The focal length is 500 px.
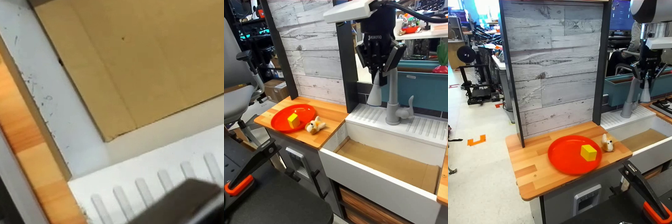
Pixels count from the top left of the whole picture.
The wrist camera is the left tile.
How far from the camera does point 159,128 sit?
1.418ft

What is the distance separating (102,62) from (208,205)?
34.5cm

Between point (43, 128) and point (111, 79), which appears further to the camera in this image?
point (111, 79)

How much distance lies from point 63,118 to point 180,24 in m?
0.13

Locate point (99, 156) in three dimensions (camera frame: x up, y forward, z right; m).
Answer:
(-0.038, 0.433, -0.009)

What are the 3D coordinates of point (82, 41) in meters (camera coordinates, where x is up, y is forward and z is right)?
(0.061, 0.451, -0.024)

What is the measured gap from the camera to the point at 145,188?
381 millimetres

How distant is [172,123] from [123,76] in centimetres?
6.5

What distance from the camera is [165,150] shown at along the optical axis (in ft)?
1.21

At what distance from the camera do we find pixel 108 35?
44.6 cm

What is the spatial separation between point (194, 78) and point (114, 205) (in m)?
0.14

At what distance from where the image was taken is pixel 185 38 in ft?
1.42

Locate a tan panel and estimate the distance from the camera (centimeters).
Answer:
[216,8], 42.0 centimeters

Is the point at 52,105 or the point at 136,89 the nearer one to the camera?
the point at 52,105

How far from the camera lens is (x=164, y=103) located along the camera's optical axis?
0.46m

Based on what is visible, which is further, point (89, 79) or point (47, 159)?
point (89, 79)

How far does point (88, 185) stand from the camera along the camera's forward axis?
391 mm

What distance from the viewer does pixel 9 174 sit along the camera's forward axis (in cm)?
38.5
